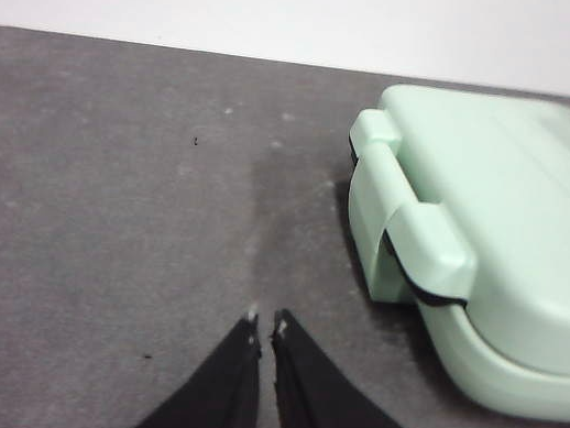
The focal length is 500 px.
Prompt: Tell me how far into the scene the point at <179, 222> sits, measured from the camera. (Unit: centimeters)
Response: 34.8 cm

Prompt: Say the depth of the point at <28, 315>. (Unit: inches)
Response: 10.3 in

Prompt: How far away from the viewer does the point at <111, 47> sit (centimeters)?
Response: 63.9 cm

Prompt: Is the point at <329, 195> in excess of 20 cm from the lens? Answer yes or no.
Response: Yes

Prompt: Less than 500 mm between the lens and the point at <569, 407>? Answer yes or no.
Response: Yes

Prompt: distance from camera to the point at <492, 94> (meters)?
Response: 0.713 m

